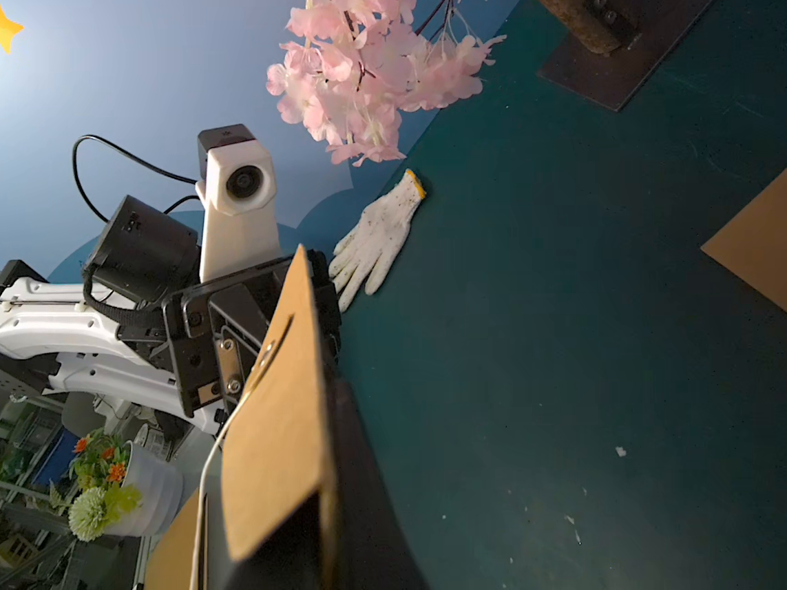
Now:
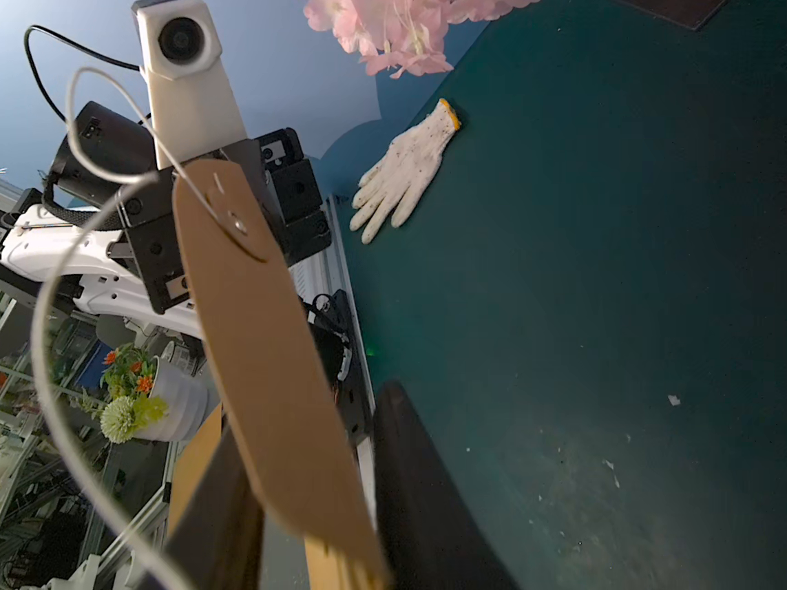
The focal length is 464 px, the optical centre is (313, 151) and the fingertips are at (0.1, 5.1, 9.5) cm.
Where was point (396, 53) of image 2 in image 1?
[357, 143]
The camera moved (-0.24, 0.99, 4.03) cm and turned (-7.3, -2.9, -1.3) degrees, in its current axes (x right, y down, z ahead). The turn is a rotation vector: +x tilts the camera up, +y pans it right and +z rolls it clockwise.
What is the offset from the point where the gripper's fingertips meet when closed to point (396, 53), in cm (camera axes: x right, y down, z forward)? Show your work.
Same point in image 1: (357, 143)
Lens distortion: small, but non-square pixels can throw off triangulation
Depth ≈ 29.2 cm
Right of the camera ≈ 5.2 cm
Down from the camera ≈ -5.7 cm
Offset = (right, down, depth) - fingertips = (5.2, -5.7, 29.2) - (0.1, 5.1, 9.5) = (5.1, -10.8, 19.7) cm
Between the fingers? no
